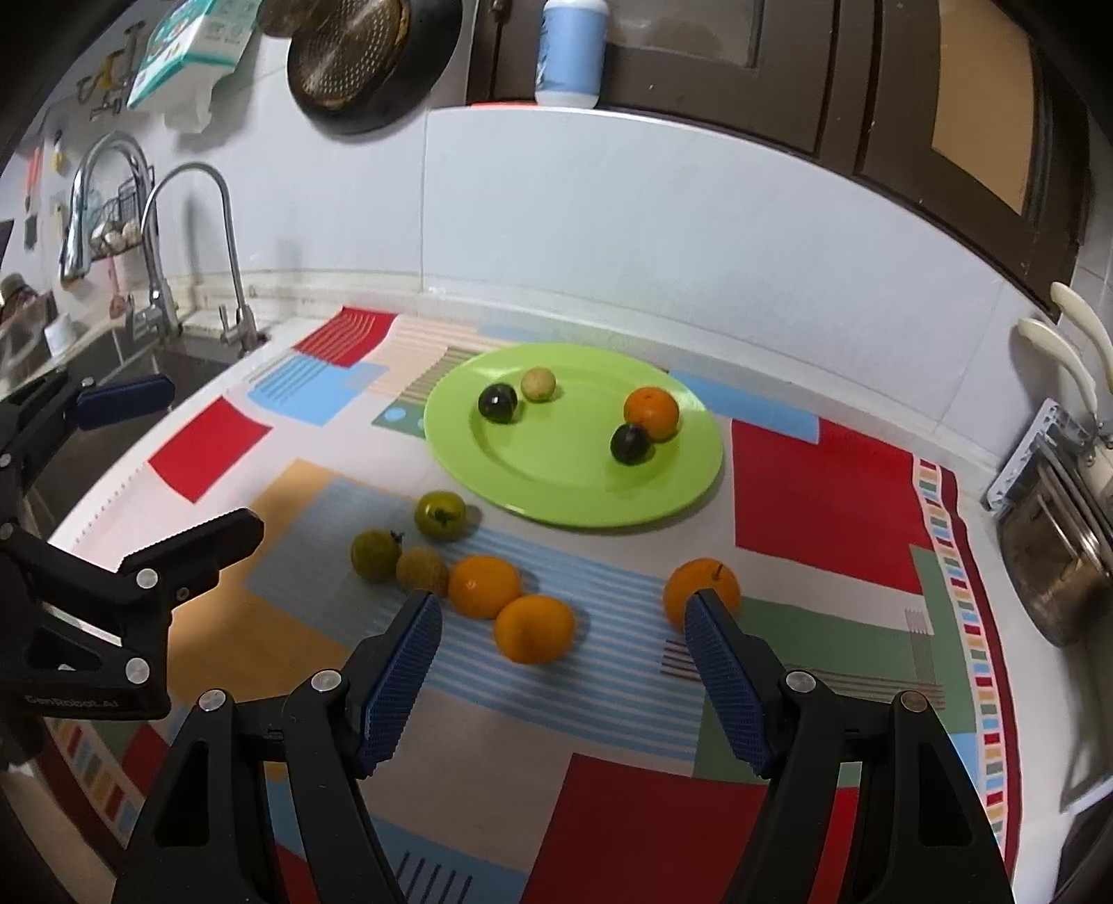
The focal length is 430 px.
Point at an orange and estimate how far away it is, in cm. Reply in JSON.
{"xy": [481, 582], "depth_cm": 19.0}
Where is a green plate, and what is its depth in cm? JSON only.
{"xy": [547, 466], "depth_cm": 28.5}
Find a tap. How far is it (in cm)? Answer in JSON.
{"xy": [245, 334], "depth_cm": 39.5}
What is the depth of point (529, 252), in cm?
36.5
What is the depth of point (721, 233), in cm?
30.6
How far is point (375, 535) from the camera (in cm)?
20.3
